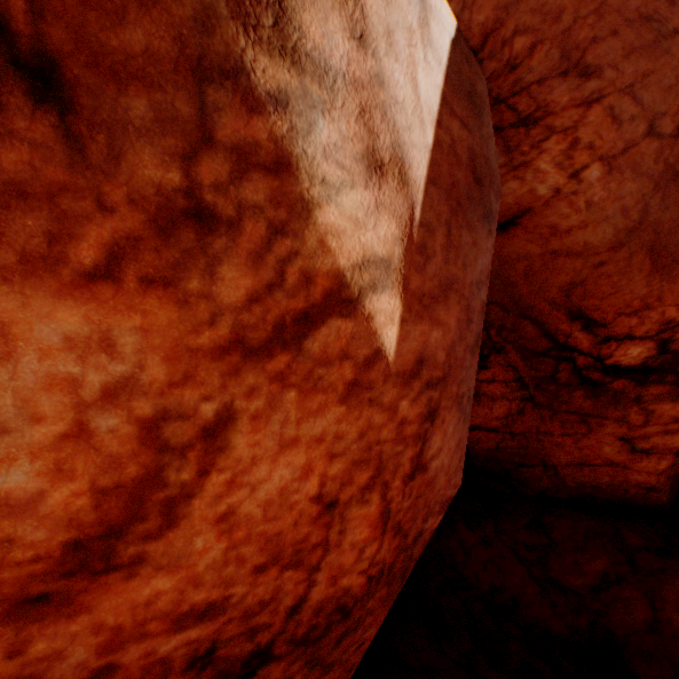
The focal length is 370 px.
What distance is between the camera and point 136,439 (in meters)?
1.81

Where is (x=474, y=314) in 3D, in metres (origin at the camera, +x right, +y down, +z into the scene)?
(1.42, -0.27, 3.89)

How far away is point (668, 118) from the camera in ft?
18.1

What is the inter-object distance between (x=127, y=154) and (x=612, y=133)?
652 centimetres

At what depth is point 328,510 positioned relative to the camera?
2.73m

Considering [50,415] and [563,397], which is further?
[563,397]

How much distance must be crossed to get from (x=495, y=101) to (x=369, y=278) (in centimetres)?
527

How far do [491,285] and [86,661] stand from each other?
689 centimetres

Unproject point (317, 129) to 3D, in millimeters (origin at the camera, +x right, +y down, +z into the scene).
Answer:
(-117, -1108, 1927)

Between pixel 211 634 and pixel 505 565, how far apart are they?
561 cm

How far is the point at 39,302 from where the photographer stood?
1.44 m

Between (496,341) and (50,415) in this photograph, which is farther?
(496,341)

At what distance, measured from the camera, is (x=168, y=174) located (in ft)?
5.07

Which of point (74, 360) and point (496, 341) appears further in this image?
point (496, 341)

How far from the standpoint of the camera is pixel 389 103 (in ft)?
7.94

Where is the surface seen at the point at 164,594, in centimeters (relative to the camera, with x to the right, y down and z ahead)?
(-105, 152, 218)

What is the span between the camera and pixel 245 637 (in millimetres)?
2616

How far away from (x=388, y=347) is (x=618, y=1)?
22.6 feet

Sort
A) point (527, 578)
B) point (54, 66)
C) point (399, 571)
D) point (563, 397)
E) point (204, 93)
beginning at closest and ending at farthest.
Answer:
point (54, 66) → point (204, 93) → point (399, 571) → point (527, 578) → point (563, 397)

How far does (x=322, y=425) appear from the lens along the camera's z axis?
2.45m

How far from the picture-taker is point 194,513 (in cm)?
212

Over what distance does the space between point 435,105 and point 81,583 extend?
153 inches

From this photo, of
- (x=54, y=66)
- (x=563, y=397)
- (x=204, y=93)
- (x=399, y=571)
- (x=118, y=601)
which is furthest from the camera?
(x=563, y=397)
